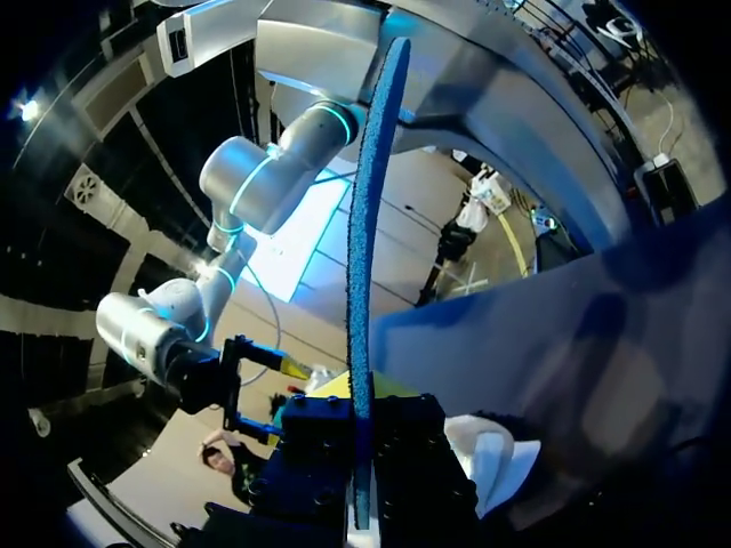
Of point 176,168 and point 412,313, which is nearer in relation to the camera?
point 412,313

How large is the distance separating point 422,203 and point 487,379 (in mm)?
2439

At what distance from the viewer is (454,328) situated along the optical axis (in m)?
0.452

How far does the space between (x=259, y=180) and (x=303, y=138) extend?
0.124m

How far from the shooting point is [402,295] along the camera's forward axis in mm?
2382

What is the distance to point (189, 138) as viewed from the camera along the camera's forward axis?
9.375 ft

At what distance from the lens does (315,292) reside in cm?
218.8

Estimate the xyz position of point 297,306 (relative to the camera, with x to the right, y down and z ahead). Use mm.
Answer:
(-614, 249, 2180)

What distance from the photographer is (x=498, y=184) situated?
1722mm

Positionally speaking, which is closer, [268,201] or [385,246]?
[268,201]

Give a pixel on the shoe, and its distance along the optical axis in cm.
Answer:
(492, 459), 14.2 cm

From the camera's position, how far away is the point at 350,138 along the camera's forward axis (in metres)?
0.466

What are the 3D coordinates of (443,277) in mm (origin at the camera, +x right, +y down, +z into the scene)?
(812, -18, 2362)

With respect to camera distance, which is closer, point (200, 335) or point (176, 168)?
point (200, 335)

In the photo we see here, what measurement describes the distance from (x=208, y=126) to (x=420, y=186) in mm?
3935

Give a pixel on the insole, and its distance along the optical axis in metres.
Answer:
(363, 263), 0.071 metres

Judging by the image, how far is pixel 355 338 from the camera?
7.5cm

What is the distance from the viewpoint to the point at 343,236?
2.215m

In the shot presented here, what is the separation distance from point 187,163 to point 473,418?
4.948 metres
